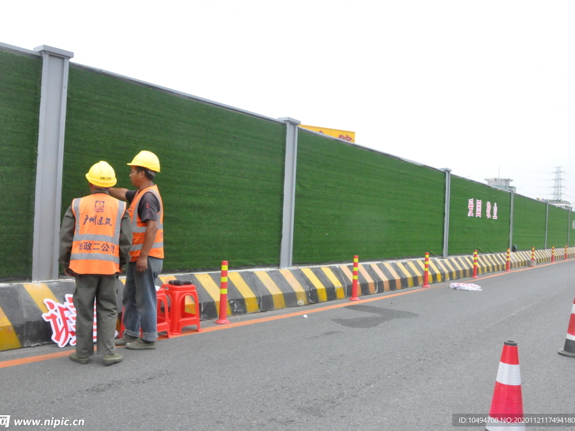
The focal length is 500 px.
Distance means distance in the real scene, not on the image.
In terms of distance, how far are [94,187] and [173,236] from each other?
286 cm

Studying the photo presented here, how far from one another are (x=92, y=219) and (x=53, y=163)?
1.87 metres

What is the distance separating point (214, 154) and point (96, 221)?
3.95 meters

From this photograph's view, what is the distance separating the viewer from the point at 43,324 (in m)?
5.51

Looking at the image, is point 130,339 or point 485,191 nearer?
point 130,339

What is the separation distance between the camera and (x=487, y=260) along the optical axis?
19.9 metres

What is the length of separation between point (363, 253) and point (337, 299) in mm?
2864

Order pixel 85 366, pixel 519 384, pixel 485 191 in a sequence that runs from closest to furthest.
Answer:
pixel 519 384 < pixel 85 366 < pixel 485 191

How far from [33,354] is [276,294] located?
14.5ft

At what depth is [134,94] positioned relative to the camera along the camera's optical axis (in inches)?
291

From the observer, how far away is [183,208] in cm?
809

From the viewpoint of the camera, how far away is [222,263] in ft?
23.2

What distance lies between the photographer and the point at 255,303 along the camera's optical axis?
8.30 m

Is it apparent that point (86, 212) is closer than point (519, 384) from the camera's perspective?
No

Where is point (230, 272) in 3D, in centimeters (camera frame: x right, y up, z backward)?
(-96, -97, -843)

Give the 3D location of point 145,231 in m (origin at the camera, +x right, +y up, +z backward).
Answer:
(-1.60, -0.18, -5.57)

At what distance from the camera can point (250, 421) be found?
3.67 meters

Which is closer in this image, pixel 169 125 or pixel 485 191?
pixel 169 125

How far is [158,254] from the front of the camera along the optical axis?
5796 mm

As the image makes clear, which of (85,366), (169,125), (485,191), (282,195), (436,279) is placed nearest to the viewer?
(85,366)

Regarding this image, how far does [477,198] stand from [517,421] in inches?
723

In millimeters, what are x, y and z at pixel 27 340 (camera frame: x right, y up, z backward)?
(-2840, -1363, -5356)

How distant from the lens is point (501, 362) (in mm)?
3518
